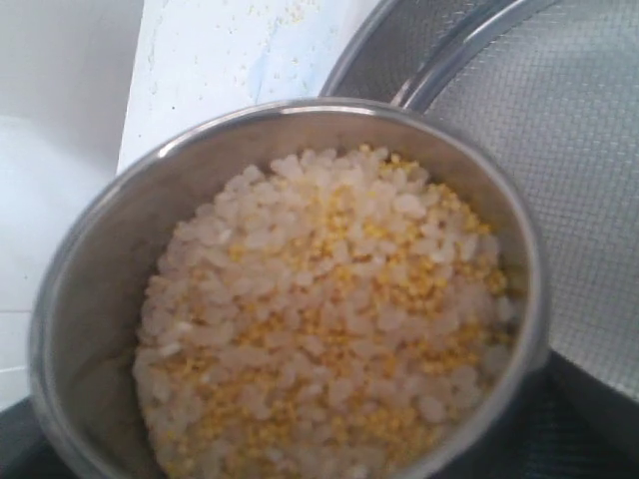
1. Tell me how far it is between the grains located at column 329, row 319 and the spot at column 310, row 418. Tell me briefly.
1.8cm
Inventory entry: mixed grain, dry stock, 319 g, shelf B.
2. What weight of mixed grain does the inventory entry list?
319 g
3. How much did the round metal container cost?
The photo can't show what the container cost.
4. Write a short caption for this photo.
A metal cup holds a mix of white and yellow grains beside a fine mesh sieve.
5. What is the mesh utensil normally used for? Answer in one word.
Sifting
